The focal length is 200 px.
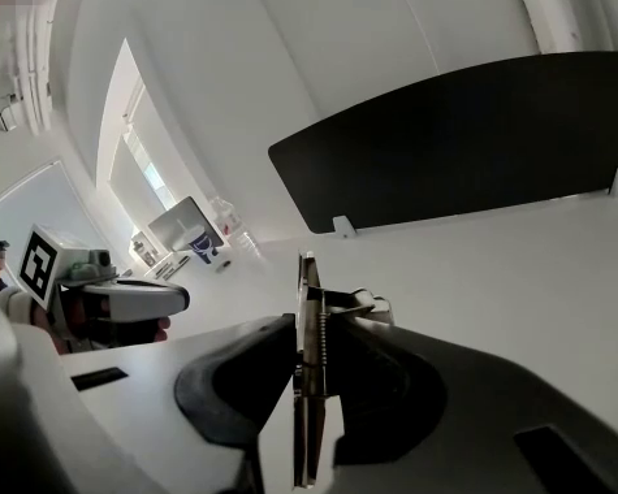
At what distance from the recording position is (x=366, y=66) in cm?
28.3

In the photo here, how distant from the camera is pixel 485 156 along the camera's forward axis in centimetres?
23.7

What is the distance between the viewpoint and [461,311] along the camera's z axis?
0.733 feet

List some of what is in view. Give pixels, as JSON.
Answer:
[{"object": "metal spring clip", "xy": [351, 306]}, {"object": "clipboard", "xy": [306, 406]}]

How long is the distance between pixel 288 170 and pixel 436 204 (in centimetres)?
32.4

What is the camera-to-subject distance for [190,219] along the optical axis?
79.5 centimetres

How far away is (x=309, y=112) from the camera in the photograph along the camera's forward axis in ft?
1.283

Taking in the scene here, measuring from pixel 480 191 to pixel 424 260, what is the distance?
6.58 inches

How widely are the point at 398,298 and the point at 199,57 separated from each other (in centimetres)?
78.1

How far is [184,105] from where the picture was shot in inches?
19.51

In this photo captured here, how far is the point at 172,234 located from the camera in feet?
3.517

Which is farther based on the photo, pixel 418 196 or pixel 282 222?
pixel 282 222

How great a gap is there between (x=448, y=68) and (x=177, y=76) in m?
0.775

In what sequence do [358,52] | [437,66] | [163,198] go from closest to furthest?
[437,66] → [358,52] → [163,198]

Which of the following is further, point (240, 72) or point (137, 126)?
point (137, 126)

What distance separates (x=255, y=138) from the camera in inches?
19.12

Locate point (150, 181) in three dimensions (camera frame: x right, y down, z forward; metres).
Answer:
(-1.324, -0.497, 1.302)

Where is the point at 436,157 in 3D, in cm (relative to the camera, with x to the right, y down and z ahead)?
(22.3, -14.8, 27.9)
